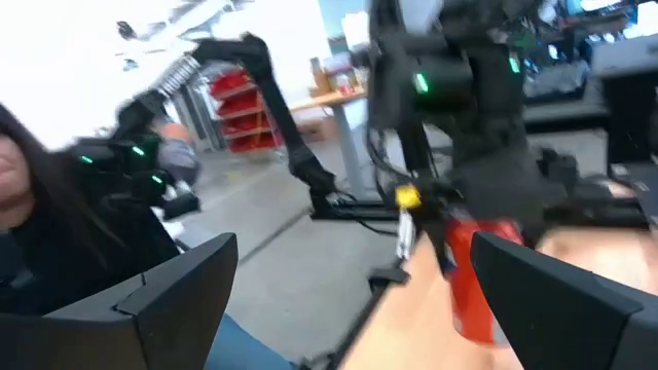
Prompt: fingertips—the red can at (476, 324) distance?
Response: 27.6 cm

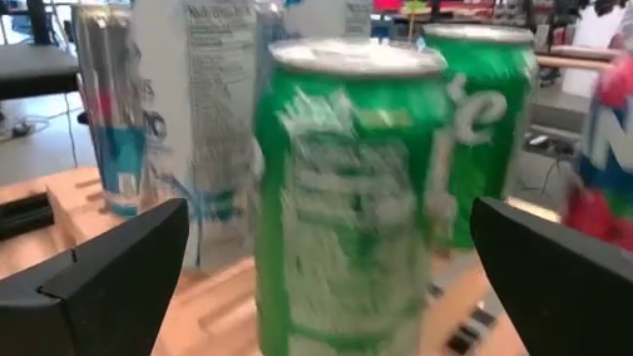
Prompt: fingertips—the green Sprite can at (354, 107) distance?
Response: 2.9 cm

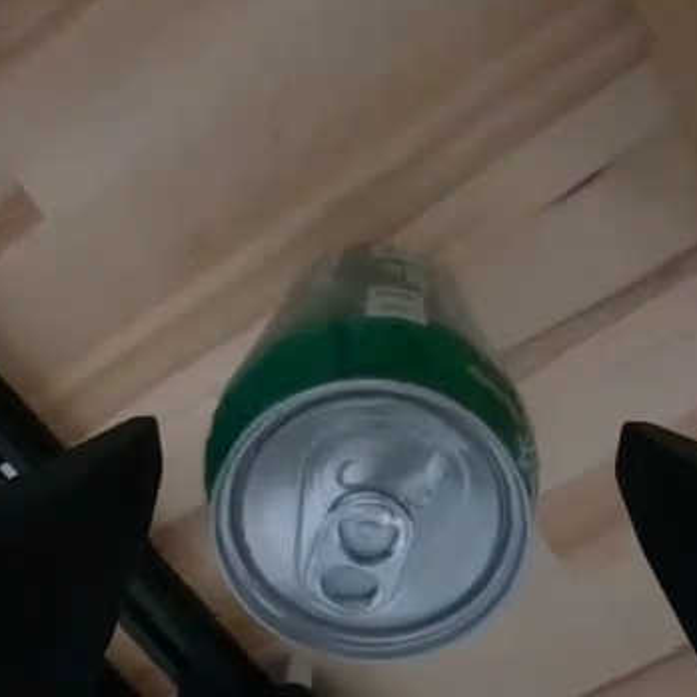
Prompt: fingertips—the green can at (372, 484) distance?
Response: 0.8 cm

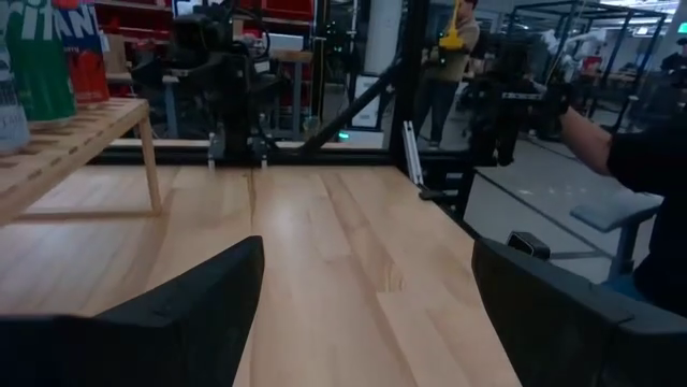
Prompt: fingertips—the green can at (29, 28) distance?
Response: 34.5 cm

